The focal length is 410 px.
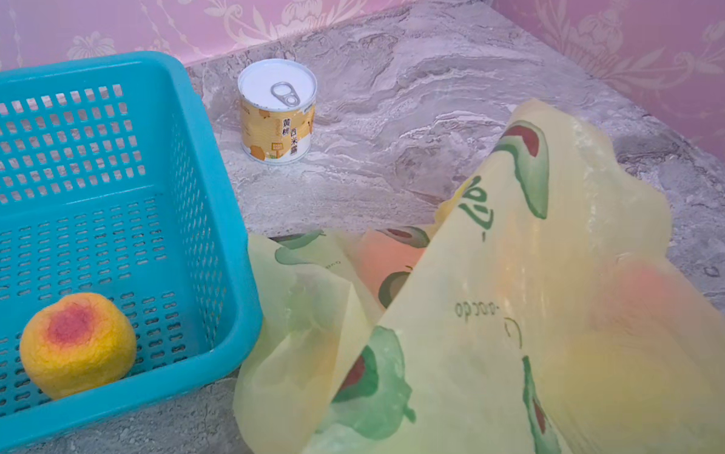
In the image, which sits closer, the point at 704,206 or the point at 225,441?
the point at 225,441

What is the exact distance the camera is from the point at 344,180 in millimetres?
416

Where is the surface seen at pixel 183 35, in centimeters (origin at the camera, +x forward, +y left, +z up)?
(49.0, 22.2, 21.8)

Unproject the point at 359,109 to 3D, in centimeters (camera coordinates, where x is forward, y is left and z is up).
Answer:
(48.9, 0.9, 12.4)

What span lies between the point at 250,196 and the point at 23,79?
19.5 centimetres

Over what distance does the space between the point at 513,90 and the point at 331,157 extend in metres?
0.26

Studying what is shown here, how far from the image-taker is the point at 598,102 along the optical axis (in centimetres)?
56.8

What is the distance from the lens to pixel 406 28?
61.2 cm

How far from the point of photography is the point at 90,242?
0.31 m

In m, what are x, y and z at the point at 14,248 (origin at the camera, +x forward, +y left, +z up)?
(0.296, 0.291, -0.015)

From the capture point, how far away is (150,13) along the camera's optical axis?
0.45 m

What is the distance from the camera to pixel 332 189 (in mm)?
406

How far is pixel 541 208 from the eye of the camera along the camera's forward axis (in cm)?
22.5

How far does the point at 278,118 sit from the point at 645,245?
286 mm

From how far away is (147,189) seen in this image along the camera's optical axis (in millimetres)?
358

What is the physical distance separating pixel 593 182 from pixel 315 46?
15.72 inches

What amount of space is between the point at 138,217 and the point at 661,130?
22.95 inches

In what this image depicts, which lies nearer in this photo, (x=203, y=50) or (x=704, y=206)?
(x=704, y=206)

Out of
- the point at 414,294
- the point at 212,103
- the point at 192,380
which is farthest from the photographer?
the point at 212,103

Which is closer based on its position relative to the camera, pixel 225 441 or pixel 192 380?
pixel 192 380

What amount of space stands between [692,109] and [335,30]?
0.45 metres

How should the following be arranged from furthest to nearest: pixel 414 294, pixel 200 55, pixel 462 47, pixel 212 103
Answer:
pixel 462 47 > pixel 200 55 > pixel 212 103 > pixel 414 294

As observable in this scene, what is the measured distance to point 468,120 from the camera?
50.7 cm
